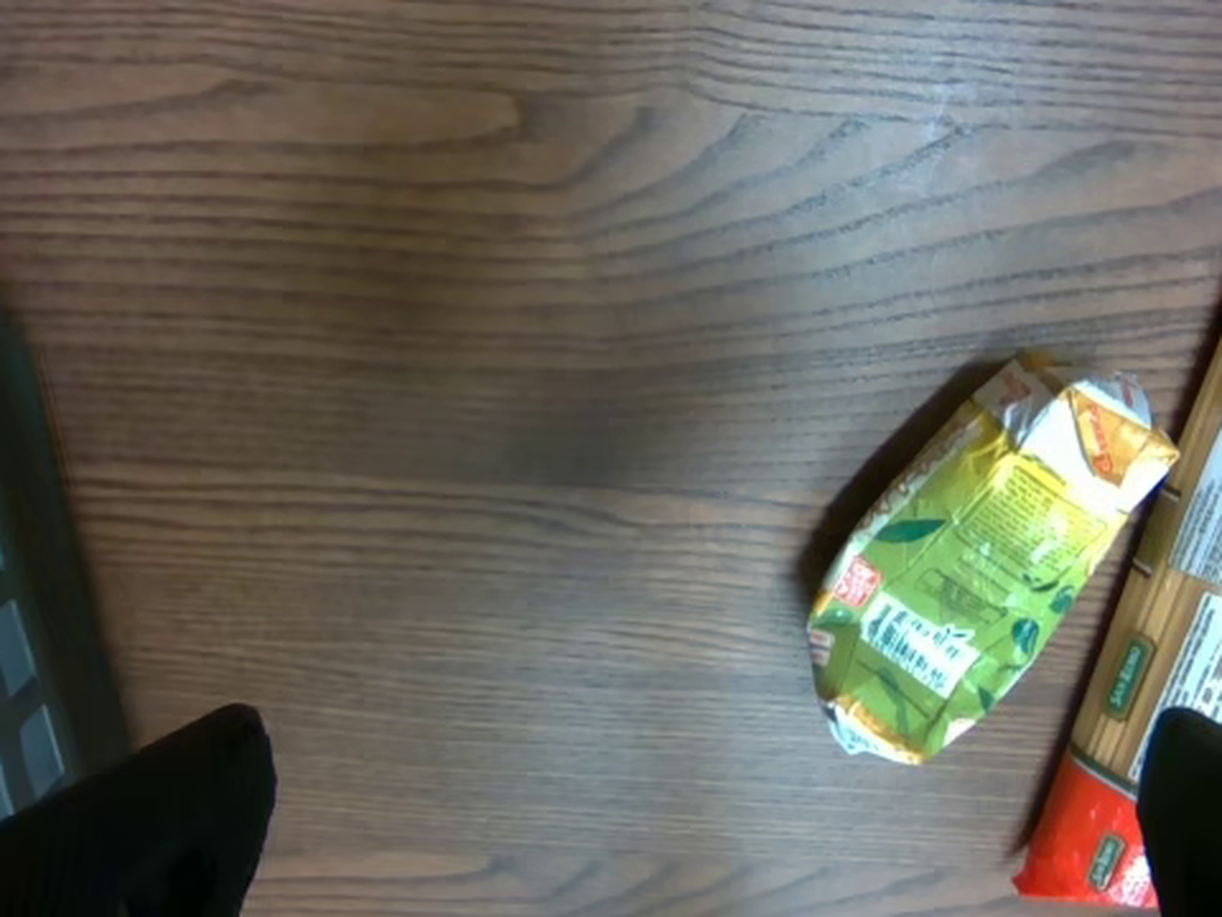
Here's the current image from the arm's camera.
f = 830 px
Operator: Would the green packet located at <981, 538> survive a crop that discards the right half of the image?
Robot: No
Operator: After the wrist spins the camera 180 degrees about its viewing axis, where does the green packet located at <981, 538> appear, left or right?
Robot: Left
